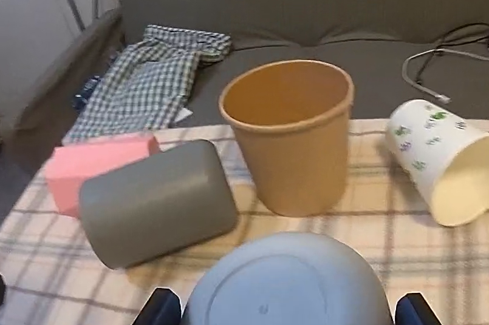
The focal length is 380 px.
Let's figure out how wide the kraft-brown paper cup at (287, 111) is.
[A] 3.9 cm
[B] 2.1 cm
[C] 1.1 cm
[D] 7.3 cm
[D] 7.3 cm
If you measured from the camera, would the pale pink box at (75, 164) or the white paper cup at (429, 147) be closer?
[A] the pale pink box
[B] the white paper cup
[B] the white paper cup
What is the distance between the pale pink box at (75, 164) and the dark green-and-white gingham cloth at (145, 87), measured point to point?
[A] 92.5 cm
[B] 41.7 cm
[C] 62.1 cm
[C] 62.1 cm
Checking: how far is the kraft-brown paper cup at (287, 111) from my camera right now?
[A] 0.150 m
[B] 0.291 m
[B] 0.291 m
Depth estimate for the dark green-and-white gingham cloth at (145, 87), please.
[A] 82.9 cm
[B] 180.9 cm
[A] 82.9 cm
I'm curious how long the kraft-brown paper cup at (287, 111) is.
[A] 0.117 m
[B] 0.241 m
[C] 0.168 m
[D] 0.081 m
[A] 0.117 m
